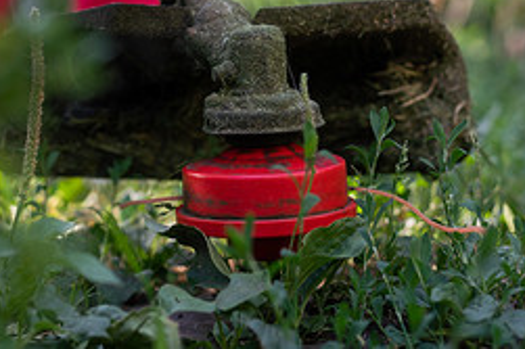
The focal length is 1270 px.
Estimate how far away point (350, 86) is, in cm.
109.4
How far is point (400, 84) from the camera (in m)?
1.072
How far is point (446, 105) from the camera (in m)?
1.072
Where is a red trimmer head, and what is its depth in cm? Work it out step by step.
Location: (264, 195)
Endpoints: (185, 197), (346, 193)
Span in the image = √((346 − 185)² + (197 − 193)²) = 161 px
Physical span ≈ 10.5 cm
Depth = focal length × physical span ÷ span in the image = 1270 × 10.5 ÷ 161 = 82.8 cm
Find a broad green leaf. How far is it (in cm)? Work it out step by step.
Location: (327, 251)
Endpoints: (295, 285), (360, 220)
Span in the image = √((360 − 295)² + (285 − 220)²) = 92 px
Physical span ≈ 5.8 cm
Depth = focal length × physical span ÷ span in the image = 1270 × 5.8 ÷ 92 = 80.1 cm
